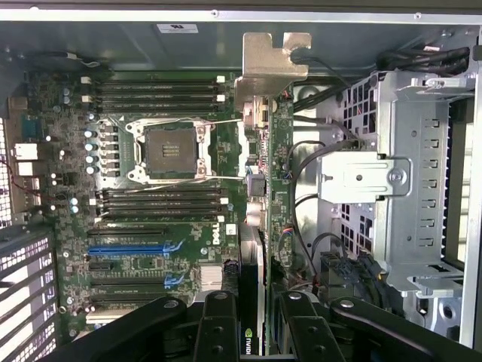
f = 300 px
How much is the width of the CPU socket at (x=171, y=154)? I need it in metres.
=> 0.085 m.
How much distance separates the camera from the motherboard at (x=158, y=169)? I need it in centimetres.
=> 34.5 cm.
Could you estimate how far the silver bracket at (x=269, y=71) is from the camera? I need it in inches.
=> 4.5 in.
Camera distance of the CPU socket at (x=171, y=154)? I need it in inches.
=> 13.5 in.
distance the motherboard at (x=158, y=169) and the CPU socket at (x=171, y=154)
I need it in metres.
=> 0.023 m.
